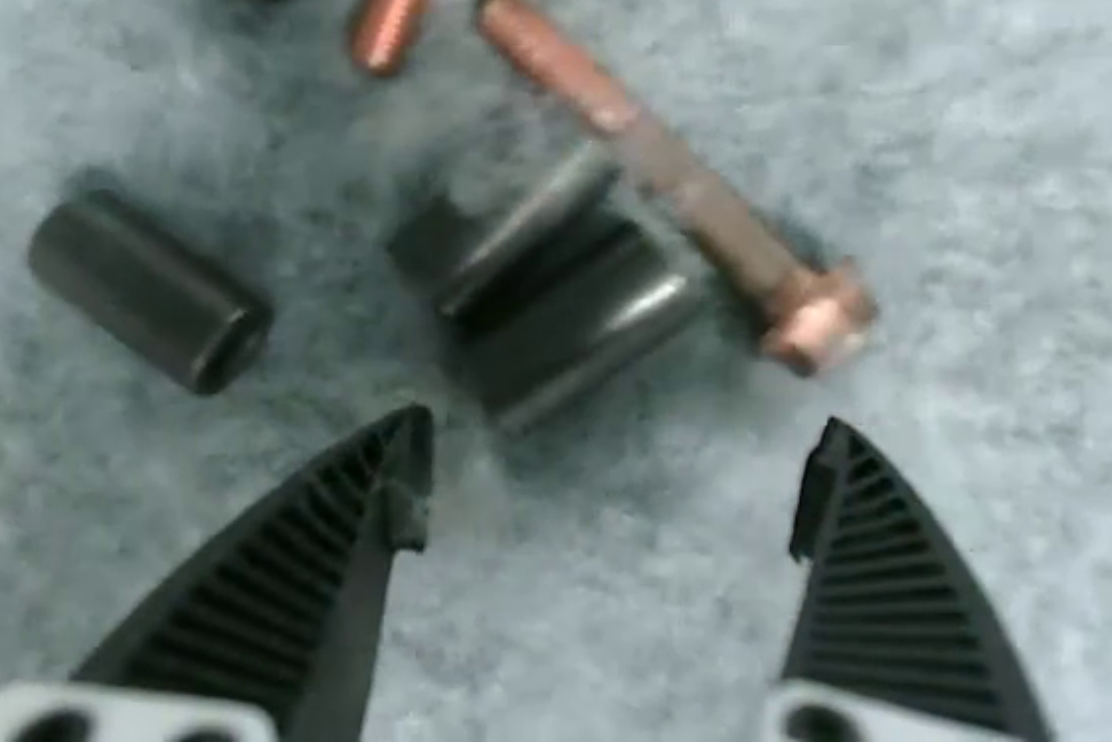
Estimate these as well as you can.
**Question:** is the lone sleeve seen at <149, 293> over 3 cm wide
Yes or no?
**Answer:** No

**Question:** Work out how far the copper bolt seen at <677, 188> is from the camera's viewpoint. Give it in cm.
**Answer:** Estimated at 13.8 cm.

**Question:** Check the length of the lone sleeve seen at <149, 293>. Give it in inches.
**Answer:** It measures roughly 1.5 in.

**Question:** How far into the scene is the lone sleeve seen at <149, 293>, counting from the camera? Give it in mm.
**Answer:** 134 mm.

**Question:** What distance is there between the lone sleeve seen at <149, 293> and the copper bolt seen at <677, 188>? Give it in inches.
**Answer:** I'd say 3.2 in.

